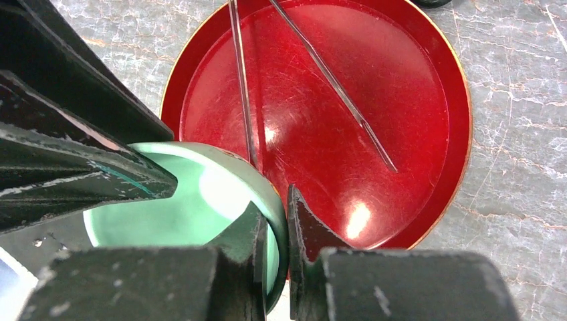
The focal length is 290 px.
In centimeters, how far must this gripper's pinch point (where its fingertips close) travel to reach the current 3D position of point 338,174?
15.3

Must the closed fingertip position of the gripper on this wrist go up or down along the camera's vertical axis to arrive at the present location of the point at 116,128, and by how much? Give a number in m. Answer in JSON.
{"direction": "up", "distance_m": 0.031}

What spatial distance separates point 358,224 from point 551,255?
0.169 m

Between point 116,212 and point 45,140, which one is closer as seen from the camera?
point 45,140

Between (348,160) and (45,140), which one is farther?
(348,160)

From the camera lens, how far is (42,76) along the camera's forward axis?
0.098 meters

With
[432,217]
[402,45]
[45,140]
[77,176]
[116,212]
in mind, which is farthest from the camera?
[402,45]

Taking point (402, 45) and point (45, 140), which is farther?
point (402, 45)

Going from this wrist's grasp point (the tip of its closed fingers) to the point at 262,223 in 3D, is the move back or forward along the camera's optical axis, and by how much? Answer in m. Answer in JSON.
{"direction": "back", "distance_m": 0.053}

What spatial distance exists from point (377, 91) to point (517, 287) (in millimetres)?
220

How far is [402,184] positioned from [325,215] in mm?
80

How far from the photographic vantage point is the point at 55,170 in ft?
0.310

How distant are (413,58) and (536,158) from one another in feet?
0.474

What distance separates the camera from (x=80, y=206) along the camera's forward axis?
0.114 metres

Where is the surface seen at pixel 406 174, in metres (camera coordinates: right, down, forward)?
(0.120, 0.012, 0.279)

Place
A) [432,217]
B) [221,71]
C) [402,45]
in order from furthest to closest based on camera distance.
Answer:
[221,71], [402,45], [432,217]

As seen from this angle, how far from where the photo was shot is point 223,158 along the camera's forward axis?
114 mm

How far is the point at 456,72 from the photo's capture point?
257mm

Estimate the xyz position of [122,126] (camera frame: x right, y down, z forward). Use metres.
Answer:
(-0.069, -0.015, 0.125)

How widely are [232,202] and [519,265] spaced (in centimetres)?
27.1

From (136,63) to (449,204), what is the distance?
368 mm

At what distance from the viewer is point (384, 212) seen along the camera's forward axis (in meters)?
0.281

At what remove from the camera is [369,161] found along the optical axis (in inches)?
11.25

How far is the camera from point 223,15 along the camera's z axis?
11.90 inches

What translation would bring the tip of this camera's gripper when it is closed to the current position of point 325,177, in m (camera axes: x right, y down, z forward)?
(0.046, -0.001, 0.143)

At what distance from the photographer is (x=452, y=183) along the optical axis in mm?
253

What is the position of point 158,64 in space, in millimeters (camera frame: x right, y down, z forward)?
(-146, -115, 340)
